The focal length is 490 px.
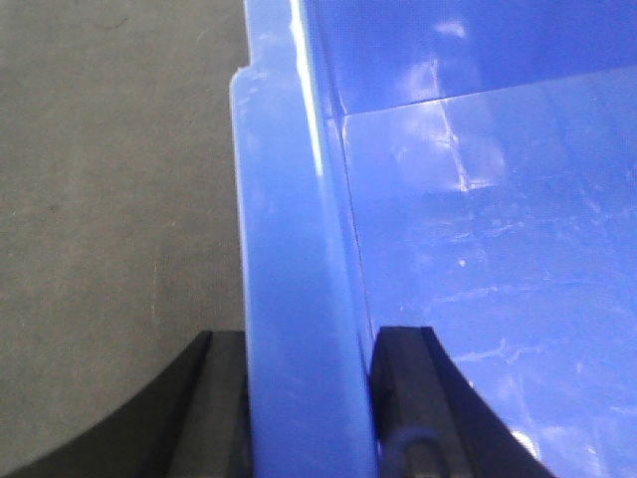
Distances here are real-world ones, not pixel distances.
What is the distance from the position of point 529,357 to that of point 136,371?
30.7 centimetres

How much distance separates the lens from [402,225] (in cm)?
28.4

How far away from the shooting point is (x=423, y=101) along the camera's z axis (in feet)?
1.03

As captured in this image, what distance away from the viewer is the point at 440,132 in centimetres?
30.6

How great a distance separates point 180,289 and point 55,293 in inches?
4.62

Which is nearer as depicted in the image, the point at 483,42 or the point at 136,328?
the point at 483,42

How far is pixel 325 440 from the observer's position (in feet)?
0.27

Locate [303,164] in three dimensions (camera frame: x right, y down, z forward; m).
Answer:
(-0.001, -0.011, 0.108)

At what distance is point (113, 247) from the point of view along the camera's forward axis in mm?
481

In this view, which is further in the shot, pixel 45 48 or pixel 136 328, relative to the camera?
pixel 45 48

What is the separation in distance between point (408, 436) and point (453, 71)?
10.26 inches

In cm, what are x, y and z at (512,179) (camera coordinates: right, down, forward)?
(11.9, -2.2, 28.7)

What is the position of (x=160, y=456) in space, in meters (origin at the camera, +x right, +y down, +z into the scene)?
(-0.020, 0.033, 0.067)

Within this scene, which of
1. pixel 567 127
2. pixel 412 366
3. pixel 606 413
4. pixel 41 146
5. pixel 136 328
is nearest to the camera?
pixel 412 366

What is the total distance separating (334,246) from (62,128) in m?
0.57

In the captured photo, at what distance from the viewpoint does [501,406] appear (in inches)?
9.38

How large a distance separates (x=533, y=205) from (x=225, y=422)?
0.25 m

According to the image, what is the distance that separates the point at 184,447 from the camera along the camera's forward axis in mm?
73

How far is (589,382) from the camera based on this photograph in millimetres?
241

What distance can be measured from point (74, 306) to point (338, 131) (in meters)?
0.30

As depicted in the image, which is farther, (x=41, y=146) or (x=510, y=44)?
(x=41, y=146)

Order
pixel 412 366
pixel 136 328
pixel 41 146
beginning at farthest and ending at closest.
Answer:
pixel 41 146 → pixel 136 328 → pixel 412 366

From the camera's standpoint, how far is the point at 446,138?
304 millimetres
